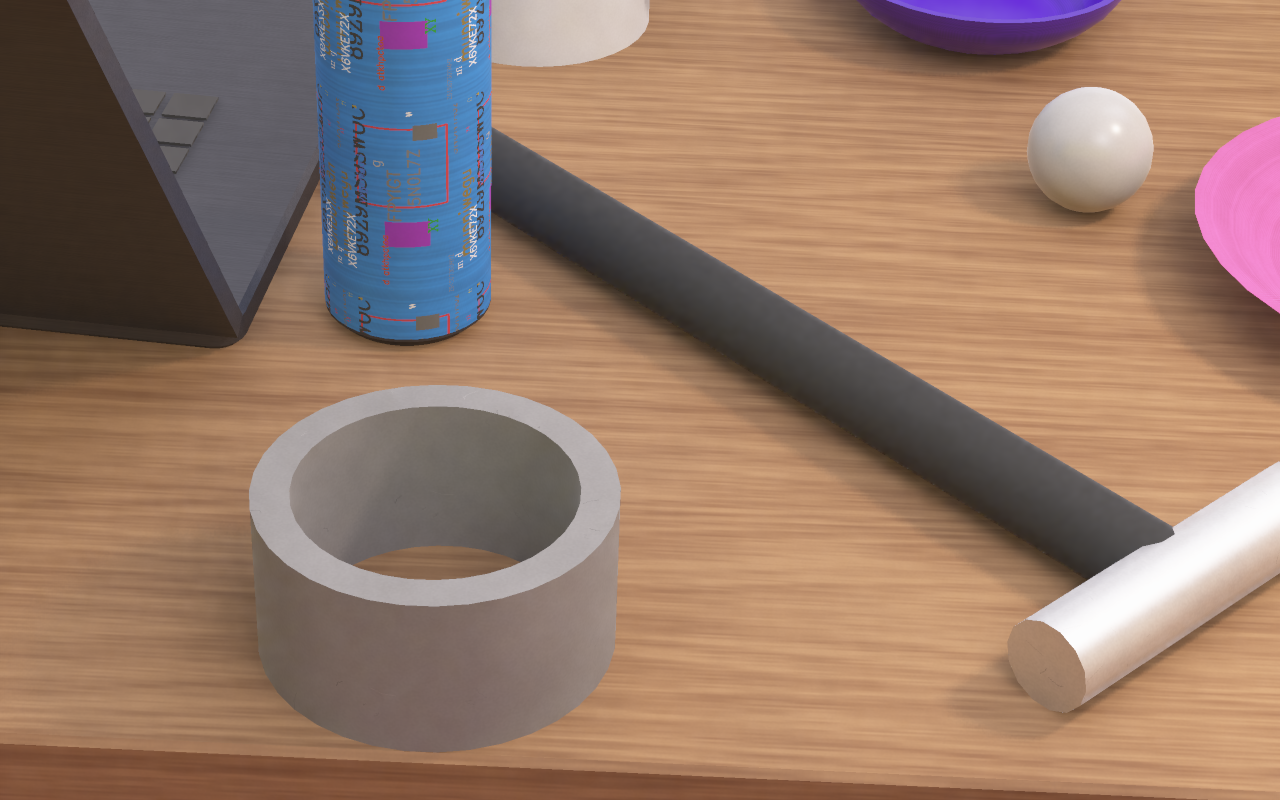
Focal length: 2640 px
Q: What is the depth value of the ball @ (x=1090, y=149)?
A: 34.8 inches
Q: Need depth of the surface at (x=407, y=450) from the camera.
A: 28.6 inches
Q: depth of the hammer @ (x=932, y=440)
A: 30.0 inches
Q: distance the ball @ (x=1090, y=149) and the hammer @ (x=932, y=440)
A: 6.7 inches
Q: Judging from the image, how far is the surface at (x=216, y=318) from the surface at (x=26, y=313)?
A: 2.5 inches
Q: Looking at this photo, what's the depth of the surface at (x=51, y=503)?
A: 29.8 inches
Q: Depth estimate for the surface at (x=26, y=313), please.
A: 32.4 inches
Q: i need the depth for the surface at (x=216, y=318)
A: 31.7 inches
